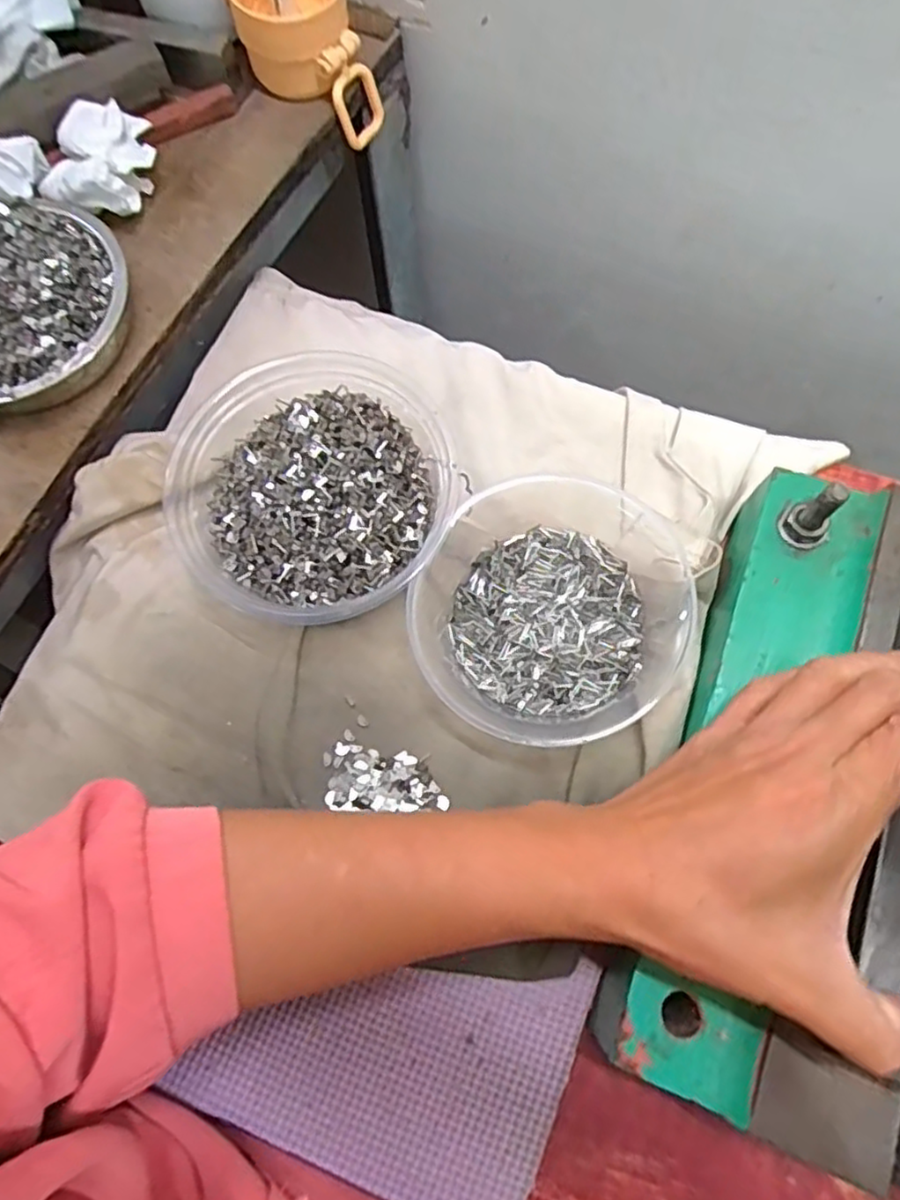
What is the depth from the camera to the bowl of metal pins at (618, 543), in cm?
33.0
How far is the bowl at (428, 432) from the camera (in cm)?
35.0
